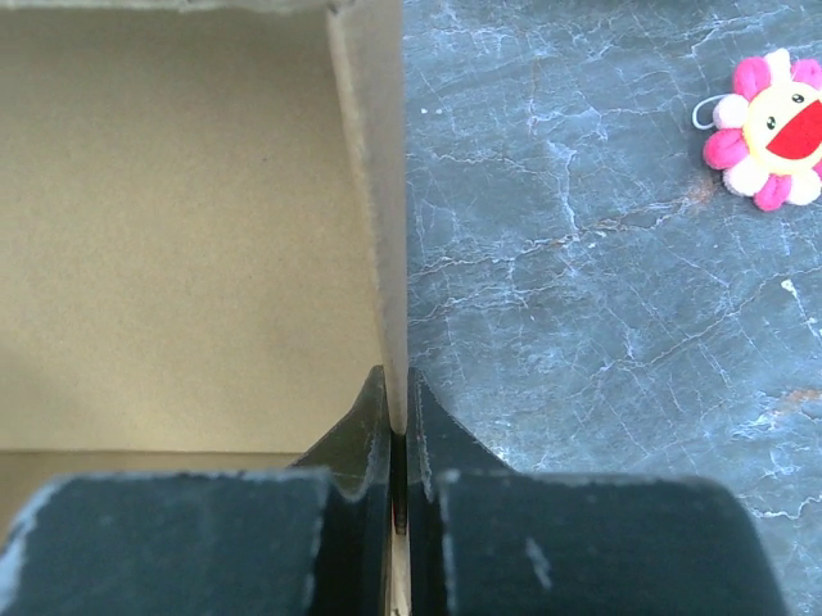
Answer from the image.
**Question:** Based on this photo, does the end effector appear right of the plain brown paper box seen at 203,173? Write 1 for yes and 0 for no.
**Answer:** 1

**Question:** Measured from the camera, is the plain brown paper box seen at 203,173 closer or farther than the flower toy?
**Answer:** Closer

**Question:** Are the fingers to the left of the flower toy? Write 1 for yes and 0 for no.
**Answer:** 1

